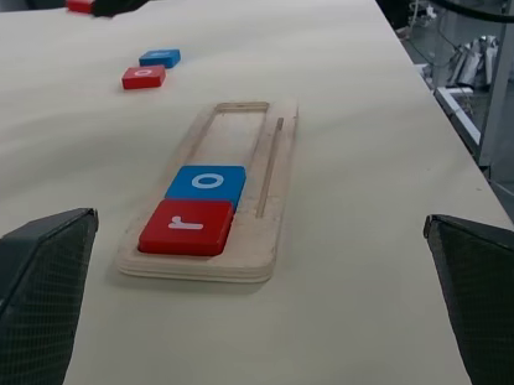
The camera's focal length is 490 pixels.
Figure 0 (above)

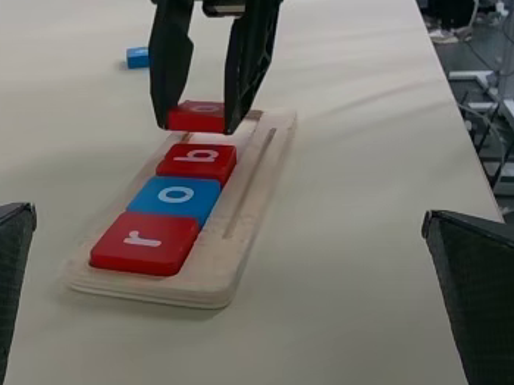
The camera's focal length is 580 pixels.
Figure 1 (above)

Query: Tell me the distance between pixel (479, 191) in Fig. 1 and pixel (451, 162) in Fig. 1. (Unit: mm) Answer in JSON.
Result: {"answer_mm": 31}
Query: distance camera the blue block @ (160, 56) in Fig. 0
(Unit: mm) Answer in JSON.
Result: {"answer_mm": 455}
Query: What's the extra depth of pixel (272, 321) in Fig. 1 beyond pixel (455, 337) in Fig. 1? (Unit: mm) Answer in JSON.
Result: {"answer_mm": 89}
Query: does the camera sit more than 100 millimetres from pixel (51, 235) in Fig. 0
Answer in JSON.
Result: {"answer": false}
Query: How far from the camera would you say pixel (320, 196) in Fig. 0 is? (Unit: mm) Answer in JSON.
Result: {"answer_mm": 235}
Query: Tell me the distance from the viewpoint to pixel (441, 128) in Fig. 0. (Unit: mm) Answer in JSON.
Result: {"answer_mm": 303}
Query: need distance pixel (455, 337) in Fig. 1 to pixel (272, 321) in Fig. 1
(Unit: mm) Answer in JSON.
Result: {"answer_mm": 95}
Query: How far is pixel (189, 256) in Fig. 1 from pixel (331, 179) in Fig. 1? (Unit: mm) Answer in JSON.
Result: {"answer_mm": 93}
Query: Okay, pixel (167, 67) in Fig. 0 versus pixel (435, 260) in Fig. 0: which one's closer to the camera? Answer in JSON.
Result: {"answer": "pixel (435, 260) in Fig. 0"}
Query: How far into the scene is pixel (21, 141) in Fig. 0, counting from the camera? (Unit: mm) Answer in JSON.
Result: {"answer_mm": 314}
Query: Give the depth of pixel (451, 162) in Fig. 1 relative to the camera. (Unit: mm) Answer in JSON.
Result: {"answer_mm": 297}
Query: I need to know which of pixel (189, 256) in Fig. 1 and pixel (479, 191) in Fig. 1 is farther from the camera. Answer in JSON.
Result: {"answer": "pixel (479, 191) in Fig. 1"}
